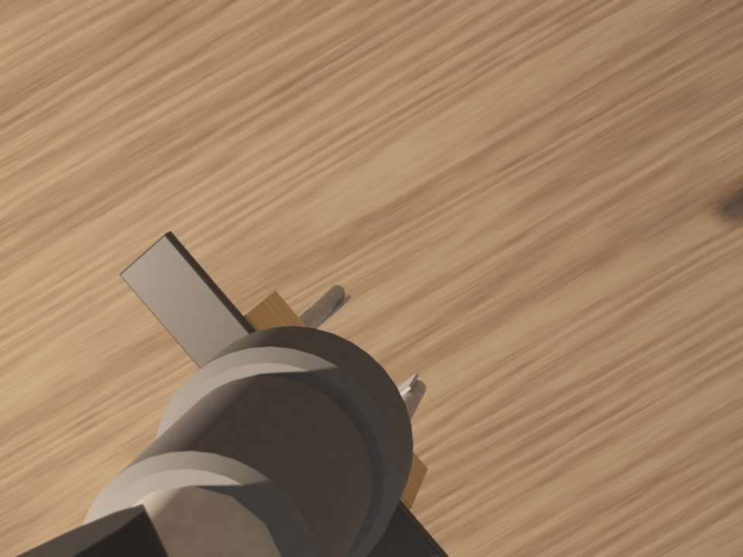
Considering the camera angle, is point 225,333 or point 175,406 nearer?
point 175,406

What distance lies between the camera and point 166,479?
1.046 ft

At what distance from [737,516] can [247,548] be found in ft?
1.683

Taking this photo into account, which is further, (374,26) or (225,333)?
(374,26)

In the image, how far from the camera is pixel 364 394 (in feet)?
1.277

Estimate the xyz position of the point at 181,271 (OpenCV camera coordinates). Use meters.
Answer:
(-0.052, -0.002, 0.424)

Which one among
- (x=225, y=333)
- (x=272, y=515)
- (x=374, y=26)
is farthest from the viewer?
(x=374, y=26)

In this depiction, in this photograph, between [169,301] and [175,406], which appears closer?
[175,406]

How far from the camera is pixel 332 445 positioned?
0.361m

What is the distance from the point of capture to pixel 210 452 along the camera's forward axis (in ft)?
1.050

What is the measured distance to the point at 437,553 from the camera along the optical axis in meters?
0.426

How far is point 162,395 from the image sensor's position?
0.770 meters

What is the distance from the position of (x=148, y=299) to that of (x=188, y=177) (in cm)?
34.6

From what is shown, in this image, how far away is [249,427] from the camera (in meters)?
0.341

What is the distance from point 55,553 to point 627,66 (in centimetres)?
56.2

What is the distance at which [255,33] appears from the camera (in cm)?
76.4

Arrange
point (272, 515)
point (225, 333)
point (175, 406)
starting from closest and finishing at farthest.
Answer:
1. point (272, 515)
2. point (175, 406)
3. point (225, 333)

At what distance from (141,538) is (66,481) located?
542mm

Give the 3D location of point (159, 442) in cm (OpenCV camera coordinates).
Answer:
(-4.7, 3.6, 33.9)

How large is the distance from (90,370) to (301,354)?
0.400 m

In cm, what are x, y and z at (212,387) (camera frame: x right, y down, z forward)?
(-4.1, 2.8, 39.3)

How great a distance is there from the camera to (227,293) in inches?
30.24

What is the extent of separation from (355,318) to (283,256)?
47mm
